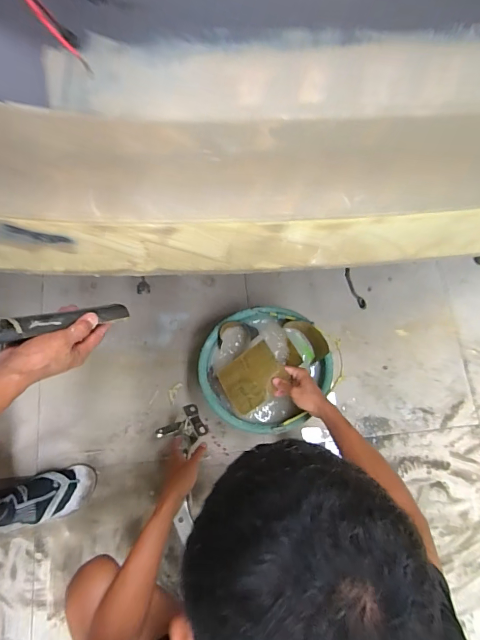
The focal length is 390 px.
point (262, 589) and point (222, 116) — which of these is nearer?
point (262, 589)

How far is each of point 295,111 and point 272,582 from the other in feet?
0.96

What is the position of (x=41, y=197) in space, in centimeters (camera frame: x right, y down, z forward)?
(-17.0, -10.5, 33.2)

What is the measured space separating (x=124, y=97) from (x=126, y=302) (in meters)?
0.91

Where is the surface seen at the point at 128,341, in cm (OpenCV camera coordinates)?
(-31.7, 6.2, 110.5)

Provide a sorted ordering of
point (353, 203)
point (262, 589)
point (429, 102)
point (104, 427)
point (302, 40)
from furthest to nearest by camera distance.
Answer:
point (104, 427) → point (353, 203) → point (429, 102) → point (302, 40) → point (262, 589)

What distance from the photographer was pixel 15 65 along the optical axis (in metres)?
0.24

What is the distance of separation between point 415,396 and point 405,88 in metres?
0.97

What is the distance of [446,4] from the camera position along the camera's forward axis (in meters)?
0.23

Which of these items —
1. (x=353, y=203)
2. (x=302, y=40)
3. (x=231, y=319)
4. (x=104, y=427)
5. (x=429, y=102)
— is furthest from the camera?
(x=104, y=427)

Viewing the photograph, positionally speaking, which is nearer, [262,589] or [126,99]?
[262,589]

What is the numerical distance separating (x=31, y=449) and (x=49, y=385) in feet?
0.55

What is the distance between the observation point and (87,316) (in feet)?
1.63

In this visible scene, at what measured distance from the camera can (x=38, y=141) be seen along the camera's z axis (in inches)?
10.96

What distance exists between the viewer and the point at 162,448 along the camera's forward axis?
3.365 feet

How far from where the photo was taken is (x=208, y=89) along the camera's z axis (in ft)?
0.84

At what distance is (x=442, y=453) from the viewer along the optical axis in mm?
1048

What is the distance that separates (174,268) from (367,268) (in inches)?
32.54

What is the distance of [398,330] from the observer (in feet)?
3.67

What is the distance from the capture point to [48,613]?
921 mm

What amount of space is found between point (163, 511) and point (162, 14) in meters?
0.69

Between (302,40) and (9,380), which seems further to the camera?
(9,380)

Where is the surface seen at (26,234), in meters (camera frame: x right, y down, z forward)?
(-0.211, -0.085, 0.385)
